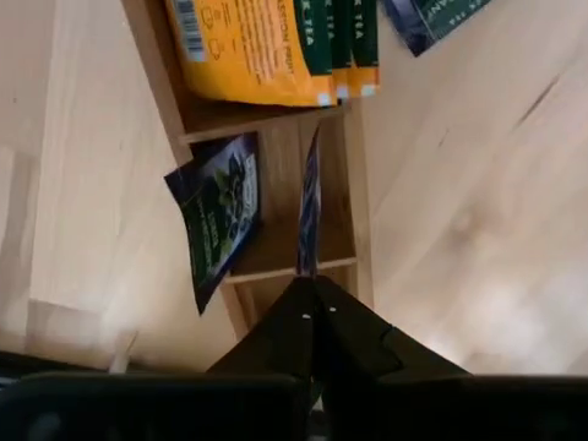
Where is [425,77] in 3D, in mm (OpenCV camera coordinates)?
(65, -71, 201)

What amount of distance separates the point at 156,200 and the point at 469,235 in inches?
7.67

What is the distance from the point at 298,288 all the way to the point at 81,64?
0.161 m

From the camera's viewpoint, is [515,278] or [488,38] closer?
[488,38]

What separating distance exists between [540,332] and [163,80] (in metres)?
0.328

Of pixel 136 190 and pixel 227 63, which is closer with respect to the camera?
pixel 227 63

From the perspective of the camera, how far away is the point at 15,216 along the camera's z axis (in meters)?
0.220

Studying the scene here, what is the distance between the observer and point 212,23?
139mm

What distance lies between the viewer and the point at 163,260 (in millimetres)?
246

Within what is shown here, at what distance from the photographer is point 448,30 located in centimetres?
18.6

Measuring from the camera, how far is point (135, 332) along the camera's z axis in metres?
0.278

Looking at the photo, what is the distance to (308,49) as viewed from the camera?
0.414ft

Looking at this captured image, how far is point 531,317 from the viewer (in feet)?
1.005

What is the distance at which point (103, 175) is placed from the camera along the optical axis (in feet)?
0.696

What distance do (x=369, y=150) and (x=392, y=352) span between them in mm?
167

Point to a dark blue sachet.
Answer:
(309,208)

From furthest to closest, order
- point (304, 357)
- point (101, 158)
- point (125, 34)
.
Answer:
point (101, 158) > point (125, 34) > point (304, 357)

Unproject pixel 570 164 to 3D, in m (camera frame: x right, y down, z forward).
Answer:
(0.160, -0.032, 0.236)
